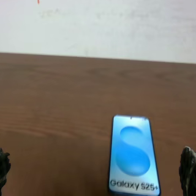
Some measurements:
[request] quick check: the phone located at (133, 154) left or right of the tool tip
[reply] Right
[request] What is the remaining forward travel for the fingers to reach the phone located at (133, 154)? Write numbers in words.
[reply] Fifteen centimetres
